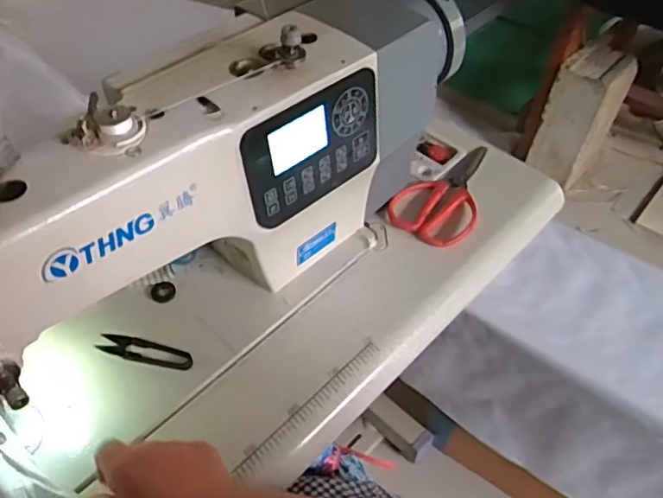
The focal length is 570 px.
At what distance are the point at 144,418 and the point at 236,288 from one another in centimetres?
15.6

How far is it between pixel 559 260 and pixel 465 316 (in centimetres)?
19.1

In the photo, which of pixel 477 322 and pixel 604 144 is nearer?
pixel 477 322

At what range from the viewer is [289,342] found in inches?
22.42

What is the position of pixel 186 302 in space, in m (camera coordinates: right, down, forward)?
(-0.151, 0.055, 0.589)

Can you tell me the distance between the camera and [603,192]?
69.72 inches

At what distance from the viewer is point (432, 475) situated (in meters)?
1.203

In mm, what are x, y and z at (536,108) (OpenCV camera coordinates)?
(620, -424, 1713)

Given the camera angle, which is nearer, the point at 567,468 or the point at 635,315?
the point at 635,315

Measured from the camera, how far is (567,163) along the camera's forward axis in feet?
5.644

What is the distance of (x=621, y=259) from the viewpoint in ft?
2.993

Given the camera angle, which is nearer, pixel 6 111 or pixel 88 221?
pixel 88 221

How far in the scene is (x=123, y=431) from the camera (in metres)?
0.521

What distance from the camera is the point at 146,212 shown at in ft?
1.350

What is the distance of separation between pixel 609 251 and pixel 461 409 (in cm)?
37.7

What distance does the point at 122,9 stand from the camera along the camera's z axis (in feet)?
7.547

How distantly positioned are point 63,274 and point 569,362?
685mm

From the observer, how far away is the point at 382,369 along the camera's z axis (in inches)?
22.20

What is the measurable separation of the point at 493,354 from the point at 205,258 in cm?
50.5

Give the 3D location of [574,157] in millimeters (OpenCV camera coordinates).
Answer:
(736, -276, 1718)

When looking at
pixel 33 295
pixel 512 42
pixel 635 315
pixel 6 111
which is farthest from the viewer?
pixel 512 42

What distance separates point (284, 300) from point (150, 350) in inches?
5.59

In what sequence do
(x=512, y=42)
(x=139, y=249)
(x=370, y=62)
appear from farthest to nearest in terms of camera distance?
1. (x=512, y=42)
2. (x=370, y=62)
3. (x=139, y=249)
